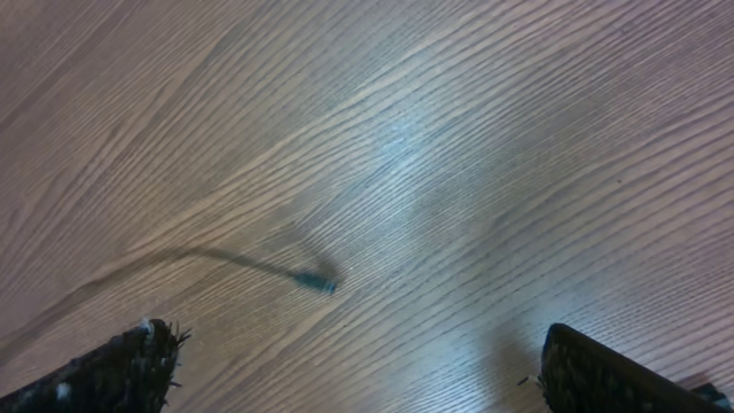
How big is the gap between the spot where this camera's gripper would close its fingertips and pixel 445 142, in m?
0.26

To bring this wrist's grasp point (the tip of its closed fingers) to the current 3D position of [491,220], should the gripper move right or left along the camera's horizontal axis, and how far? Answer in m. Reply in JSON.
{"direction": "right", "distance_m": 0.113}

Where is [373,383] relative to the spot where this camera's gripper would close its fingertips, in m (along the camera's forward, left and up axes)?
(0.276, -0.010, -0.144)

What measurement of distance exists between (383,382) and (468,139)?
0.815 ft

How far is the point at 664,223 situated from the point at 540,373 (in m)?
0.17

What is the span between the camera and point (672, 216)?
0.980ft

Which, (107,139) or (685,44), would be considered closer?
(685,44)

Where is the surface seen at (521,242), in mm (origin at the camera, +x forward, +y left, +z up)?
(326, -138, -33)

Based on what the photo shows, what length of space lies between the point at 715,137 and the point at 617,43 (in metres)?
0.10

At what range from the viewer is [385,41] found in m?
0.33

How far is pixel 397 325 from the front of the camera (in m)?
0.36

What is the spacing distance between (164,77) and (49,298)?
31.2 centimetres

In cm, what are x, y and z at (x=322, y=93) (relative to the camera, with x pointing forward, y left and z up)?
(35.1, 3.9, 10.5)

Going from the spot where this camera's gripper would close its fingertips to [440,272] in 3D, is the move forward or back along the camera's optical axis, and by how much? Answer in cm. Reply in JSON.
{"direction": "forward", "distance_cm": 25.0}

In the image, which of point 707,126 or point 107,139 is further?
point 107,139

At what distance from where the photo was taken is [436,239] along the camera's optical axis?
1.122 ft

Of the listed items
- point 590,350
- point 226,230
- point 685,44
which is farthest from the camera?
point 226,230

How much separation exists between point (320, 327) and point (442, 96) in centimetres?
25.1

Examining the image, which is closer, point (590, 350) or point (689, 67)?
point (590, 350)

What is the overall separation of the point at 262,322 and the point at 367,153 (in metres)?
0.21

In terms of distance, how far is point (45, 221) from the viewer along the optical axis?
44.1 centimetres

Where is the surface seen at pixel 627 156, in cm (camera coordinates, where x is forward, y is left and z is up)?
(30.1, -21.6, 3.9)

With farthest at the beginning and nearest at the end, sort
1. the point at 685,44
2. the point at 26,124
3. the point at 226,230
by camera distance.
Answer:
the point at 26,124
the point at 226,230
the point at 685,44

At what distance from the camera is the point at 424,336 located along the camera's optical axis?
1.162 ft

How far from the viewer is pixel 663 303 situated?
30.7 cm

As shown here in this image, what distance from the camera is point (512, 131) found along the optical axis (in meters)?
0.32

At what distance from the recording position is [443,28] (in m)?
0.32
